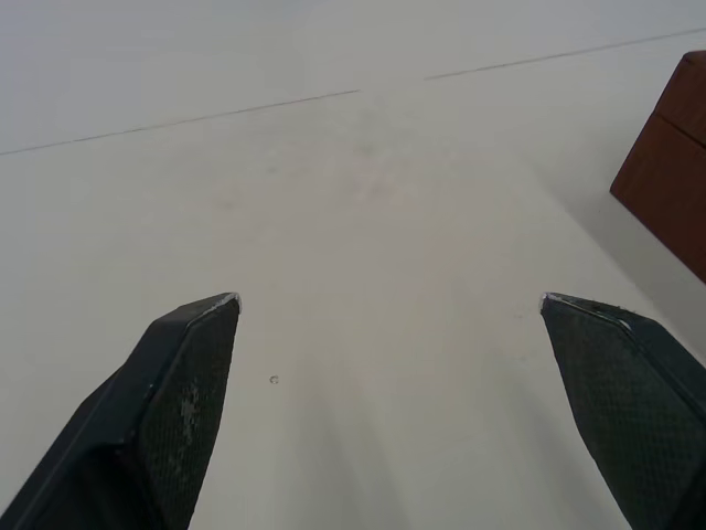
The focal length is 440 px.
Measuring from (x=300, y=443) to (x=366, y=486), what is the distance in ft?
0.091

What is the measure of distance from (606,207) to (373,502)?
0.200 m

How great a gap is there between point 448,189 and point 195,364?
205mm

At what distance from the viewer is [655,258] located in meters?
0.214

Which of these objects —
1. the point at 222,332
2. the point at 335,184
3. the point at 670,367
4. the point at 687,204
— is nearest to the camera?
the point at 670,367

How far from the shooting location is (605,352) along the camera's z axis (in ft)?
0.250

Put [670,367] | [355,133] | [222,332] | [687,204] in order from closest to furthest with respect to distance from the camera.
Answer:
[670,367] → [222,332] → [687,204] → [355,133]

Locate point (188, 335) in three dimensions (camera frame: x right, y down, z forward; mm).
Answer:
(-27, 12, 71)

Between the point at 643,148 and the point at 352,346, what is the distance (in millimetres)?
179

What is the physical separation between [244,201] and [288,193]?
0.084ft

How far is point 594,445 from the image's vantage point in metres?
0.079

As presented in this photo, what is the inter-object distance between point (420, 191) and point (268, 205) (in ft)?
0.287

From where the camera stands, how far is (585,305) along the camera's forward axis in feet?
0.282

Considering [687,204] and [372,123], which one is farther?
[372,123]

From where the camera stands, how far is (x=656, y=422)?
6.3 centimetres

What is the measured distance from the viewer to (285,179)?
26.0 cm

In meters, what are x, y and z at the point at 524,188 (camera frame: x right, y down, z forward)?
(0.099, -0.044, 0.250)

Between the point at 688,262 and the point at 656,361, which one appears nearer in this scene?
the point at 656,361

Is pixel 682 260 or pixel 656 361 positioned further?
pixel 682 260

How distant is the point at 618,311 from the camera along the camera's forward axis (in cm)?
7.9

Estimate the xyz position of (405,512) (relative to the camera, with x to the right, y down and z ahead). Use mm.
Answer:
(16, 80, 138)

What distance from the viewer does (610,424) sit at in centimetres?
7.4

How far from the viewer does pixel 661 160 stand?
0.211 m
